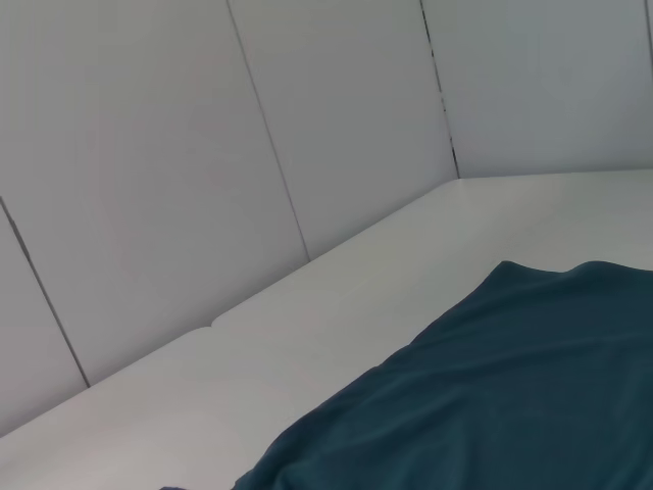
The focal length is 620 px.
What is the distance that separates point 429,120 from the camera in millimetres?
1152

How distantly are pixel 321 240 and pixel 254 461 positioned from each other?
539 millimetres

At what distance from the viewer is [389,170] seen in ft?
3.637

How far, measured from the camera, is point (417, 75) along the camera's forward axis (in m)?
1.116

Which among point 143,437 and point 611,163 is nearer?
point 143,437

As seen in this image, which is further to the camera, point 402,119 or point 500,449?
point 402,119

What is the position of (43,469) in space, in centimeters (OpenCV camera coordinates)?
(-29.4, 22.6, 63.5)

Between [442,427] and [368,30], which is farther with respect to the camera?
[368,30]

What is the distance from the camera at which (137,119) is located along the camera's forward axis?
2.682ft

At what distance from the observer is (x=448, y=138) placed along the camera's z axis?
3.901 feet

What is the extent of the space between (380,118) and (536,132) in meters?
0.262

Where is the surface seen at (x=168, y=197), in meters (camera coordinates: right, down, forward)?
(-0.227, -0.069, 0.860)

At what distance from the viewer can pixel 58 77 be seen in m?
0.752

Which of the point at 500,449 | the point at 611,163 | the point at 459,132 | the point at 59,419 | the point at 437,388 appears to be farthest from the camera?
the point at 459,132

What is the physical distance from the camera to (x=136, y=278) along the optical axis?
84.8 centimetres

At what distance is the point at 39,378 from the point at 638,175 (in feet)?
2.879

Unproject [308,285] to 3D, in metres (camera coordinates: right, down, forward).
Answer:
(-0.035, 0.056, 0.906)

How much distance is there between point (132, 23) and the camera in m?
0.796

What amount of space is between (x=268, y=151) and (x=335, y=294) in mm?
257

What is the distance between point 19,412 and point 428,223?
0.645m

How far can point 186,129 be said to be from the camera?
86.1 centimetres

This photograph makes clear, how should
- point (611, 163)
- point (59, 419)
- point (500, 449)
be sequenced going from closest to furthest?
point (500, 449) < point (59, 419) < point (611, 163)

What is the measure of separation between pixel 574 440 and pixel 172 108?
648 millimetres
